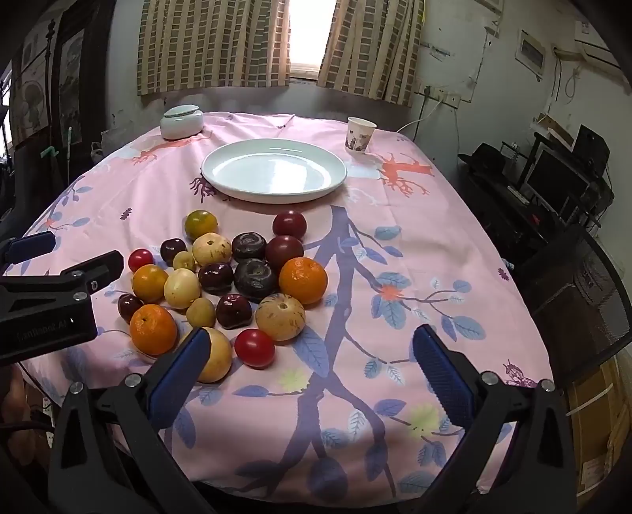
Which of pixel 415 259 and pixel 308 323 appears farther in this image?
pixel 415 259

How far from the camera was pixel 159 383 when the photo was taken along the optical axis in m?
0.06

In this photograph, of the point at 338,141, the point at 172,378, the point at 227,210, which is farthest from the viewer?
the point at 338,141

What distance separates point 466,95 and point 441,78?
18.7 centimetres

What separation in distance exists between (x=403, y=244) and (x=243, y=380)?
0.858ft

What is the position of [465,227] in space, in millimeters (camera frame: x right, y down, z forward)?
(275, -56, 372)

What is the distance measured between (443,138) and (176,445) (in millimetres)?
1547

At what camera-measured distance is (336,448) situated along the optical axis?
12.7 cm

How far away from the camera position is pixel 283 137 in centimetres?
58.8

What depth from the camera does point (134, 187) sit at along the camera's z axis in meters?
0.35

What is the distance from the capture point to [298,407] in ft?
0.48

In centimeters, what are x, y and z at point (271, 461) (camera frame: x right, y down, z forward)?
(-2.7, 13.2, 11.6)

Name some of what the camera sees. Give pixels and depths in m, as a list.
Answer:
- paper cup [360,135]: 0.522 m
- white lidded jar [182,121]: 0.526 m
- empty white oval plate [275,171]: 0.422 m

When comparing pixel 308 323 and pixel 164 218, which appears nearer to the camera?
pixel 308 323

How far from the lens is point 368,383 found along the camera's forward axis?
0.18 meters

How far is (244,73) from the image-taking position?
2.867 feet

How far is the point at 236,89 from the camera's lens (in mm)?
1040

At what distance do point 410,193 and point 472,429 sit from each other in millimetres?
445
